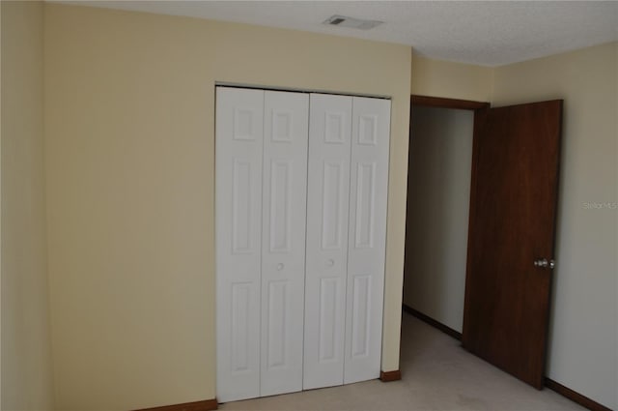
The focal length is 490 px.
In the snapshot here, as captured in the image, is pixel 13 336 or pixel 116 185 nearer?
pixel 13 336

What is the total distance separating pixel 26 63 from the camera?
222 centimetres

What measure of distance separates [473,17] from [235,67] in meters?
1.39

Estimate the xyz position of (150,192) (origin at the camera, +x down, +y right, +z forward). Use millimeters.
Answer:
(-73, -925, 2865)

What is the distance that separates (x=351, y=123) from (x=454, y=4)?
41.0 inches

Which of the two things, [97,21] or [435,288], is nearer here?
[97,21]

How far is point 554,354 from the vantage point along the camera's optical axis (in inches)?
138

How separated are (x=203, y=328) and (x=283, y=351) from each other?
1.92 ft

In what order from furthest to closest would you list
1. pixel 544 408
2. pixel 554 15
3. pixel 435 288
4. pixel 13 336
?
pixel 435 288 → pixel 544 408 → pixel 554 15 → pixel 13 336

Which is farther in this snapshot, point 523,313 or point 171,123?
point 523,313

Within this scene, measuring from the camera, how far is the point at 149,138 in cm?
283

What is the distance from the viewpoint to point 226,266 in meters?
3.10

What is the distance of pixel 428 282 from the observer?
16.0 ft

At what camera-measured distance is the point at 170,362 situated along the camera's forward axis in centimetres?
301

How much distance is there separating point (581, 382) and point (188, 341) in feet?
8.54

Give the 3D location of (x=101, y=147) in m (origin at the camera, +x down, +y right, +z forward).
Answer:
(-0.32, -1.16, 2.76)

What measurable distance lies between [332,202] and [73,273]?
1628 millimetres

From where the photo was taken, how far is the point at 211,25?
2904 millimetres

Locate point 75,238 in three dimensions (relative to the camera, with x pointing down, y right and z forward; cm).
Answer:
(18, -131, 276)

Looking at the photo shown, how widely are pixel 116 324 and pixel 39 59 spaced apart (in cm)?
150

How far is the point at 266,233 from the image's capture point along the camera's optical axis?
3.17 m

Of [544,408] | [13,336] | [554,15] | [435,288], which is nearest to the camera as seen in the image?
[13,336]

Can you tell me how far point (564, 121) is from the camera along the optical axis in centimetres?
343
